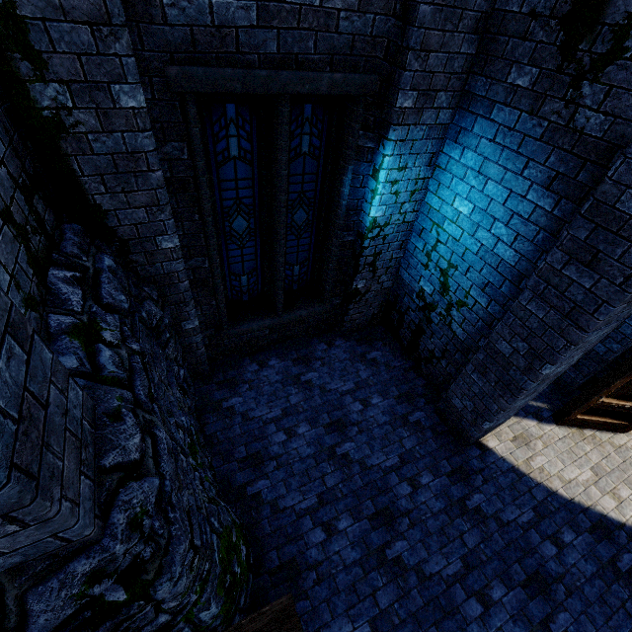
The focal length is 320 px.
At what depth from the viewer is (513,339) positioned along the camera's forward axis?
13.4ft

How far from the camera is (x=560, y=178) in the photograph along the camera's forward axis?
3.46 metres

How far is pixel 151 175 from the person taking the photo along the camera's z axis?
3285mm

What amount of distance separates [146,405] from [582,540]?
6.27 meters

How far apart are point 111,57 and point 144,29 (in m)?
0.46

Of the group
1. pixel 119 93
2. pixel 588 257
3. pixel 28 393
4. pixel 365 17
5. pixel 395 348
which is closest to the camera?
pixel 28 393

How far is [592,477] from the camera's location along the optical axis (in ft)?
17.5

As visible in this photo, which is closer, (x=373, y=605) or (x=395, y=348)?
(x=373, y=605)

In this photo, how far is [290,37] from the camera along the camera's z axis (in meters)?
3.22

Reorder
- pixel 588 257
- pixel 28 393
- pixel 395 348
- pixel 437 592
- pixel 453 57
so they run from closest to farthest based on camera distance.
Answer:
pixel 28 393, pixel 588 257, pixel 453 57, pixel 437 592, pixel 395 348

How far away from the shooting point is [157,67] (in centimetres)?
295

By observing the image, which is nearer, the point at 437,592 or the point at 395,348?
the point at 437,592

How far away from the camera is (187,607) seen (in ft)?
8.50

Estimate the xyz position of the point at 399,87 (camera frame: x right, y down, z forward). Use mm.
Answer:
(1007, -2760, 3814)

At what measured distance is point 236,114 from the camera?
149 inches

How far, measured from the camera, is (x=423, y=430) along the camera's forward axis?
222 inches

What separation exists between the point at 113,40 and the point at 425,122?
3.53 metres

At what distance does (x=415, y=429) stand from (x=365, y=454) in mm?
1065

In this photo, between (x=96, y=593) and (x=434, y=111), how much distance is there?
5.61m

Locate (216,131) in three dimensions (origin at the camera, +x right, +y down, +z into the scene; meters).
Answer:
(-1.20, -2.23, 3.83)

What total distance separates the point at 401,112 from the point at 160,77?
275cm

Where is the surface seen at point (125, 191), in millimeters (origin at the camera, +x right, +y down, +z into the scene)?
(-1976, -1299, 3285)

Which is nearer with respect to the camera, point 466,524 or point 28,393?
point 28,393
